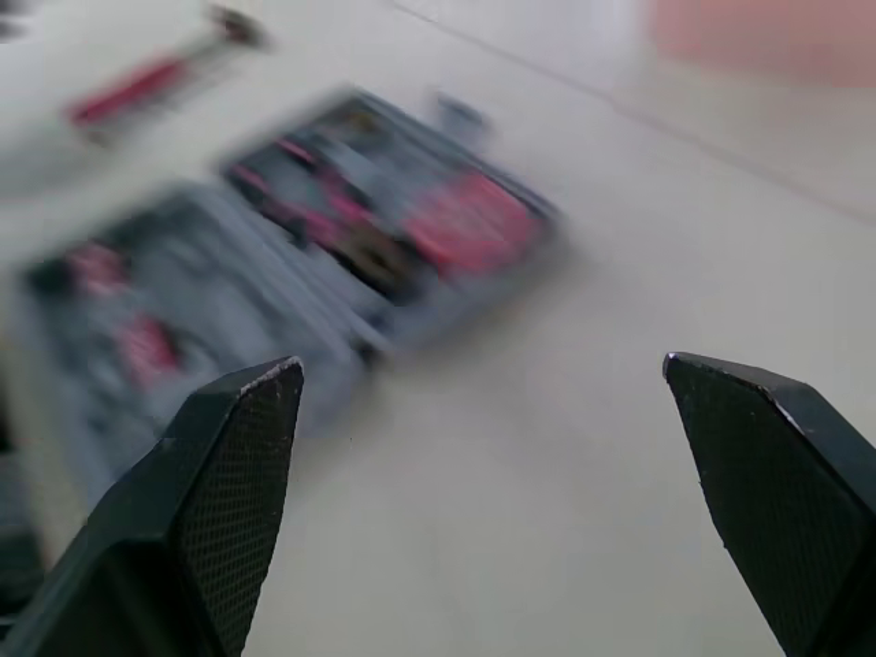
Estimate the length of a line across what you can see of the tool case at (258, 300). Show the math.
True size ≈ 25.1 cm
Edge pixels: (53, 416), (494, 168)
Size in pixels = √((494 − 53)² + (416 − 168)²) = 506 px
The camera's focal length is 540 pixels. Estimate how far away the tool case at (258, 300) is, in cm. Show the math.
Distance from the camera = focal length × true size / size in pixels = 540 × 25.1 / 506 = 26.8 cm
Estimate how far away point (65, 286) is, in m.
0.291
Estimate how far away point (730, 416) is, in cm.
8.0
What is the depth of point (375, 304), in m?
0.251
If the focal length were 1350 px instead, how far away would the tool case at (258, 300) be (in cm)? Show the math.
Distance from the camera = focal length × true size / size in pixels = 1350 × 25.1 / 506 = 67.0 cm
